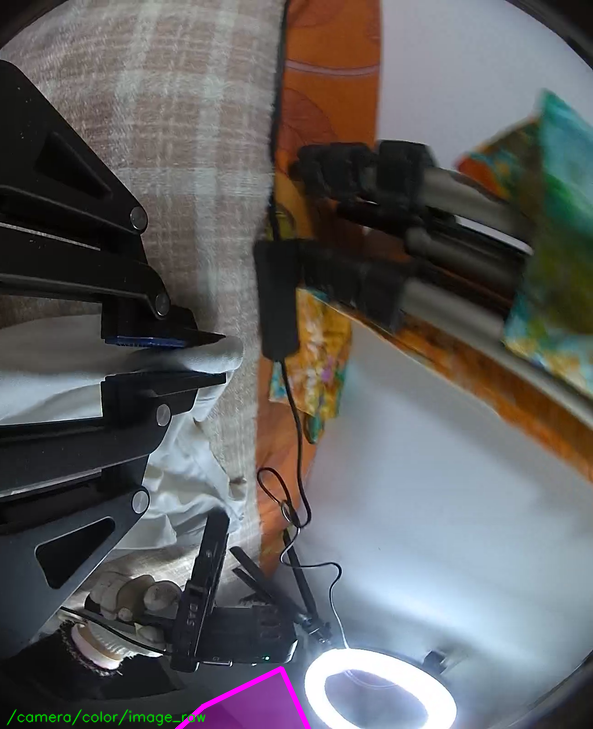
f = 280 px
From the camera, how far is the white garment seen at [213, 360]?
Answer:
10.8 cm
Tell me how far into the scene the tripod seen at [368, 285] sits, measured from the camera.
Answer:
11.6 cm
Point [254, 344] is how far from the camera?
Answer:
16.3 cm
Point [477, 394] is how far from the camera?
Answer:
9.4 cm
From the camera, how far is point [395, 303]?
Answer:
10.9 cm
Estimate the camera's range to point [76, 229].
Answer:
5.2 cm
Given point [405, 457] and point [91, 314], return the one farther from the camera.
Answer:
Point [405, 457]
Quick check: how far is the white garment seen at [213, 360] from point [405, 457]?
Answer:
16.1 cm
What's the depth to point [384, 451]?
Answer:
20.7 cm
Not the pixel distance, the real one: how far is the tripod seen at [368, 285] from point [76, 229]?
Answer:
11.0 cm
